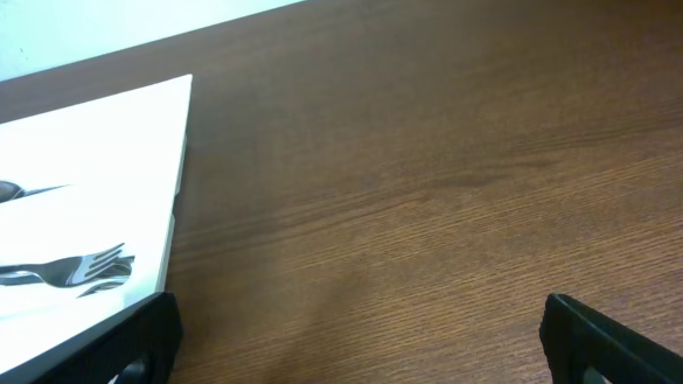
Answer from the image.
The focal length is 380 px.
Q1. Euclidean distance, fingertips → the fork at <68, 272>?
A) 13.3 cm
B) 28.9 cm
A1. B) 28.9 cm

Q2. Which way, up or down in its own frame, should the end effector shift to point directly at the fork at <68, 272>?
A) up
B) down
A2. B) down

